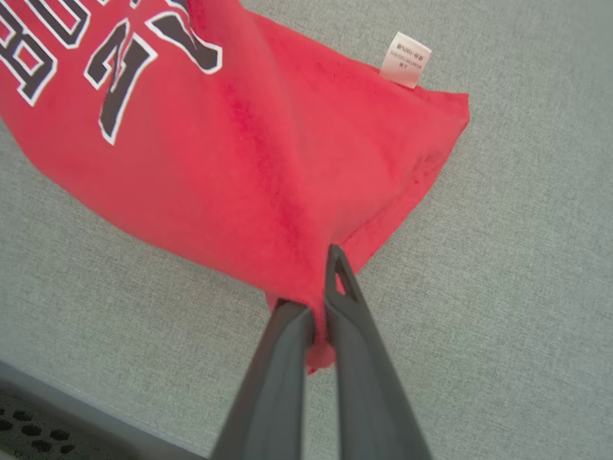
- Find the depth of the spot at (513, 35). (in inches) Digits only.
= 10.0
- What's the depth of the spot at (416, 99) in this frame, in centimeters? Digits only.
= 20.3
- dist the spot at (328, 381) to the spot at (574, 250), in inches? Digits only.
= 7.9
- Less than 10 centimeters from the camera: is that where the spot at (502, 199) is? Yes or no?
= No
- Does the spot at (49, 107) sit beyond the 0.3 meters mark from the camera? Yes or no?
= No
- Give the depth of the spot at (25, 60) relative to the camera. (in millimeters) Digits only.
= 168
